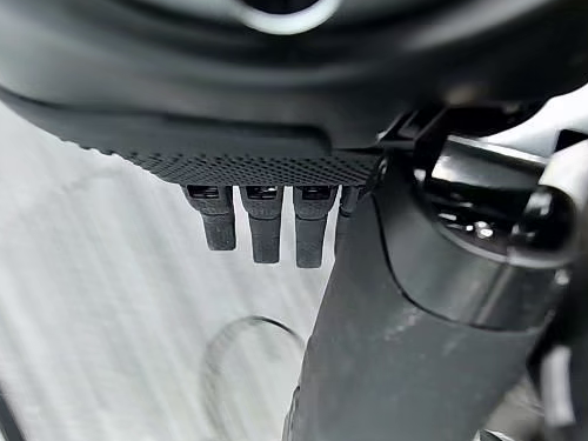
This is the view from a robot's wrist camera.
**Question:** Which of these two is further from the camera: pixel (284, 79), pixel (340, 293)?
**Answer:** pixel (340, 293)

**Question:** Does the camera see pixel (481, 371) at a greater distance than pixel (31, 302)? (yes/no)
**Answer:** no

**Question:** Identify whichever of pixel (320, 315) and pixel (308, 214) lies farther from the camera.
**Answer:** pixel (308, 214)

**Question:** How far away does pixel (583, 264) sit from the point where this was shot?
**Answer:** 8.8 cm

